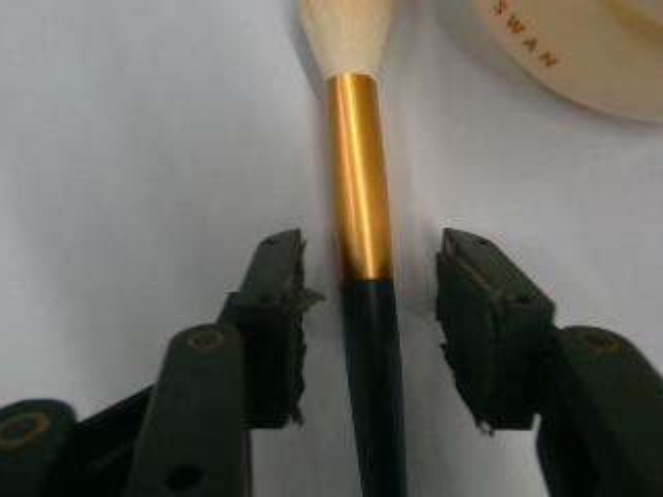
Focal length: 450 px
is the camera less than 2 inches away from the makeup brush located at 361,177
Answer:
no
If I'm looking through this camera, how far away is the cup wall located at 618,71? Round it.
Answer:
3 inches
From this vantage point, how far off is the spot at pixel 502,40? Round it.
Answer:
4 inches
Give the depth of the spot at pixel 649,160 relative to the camera. Round it.
Answer:
4 inches
The makeup brush located at 361,177 is how far from the cup wall located at 618,71? Round it.
Answer:
2 inches
How do the spot at pixel 23,63 and the spot at pixel 651,19 compare, which is closer to the camera?
Answer:
the spot at pixel 651,19
Checking: how far is the spot at pixel 651,19 from the spot at pixel 649,160? Round it.
Answer:
2 inches
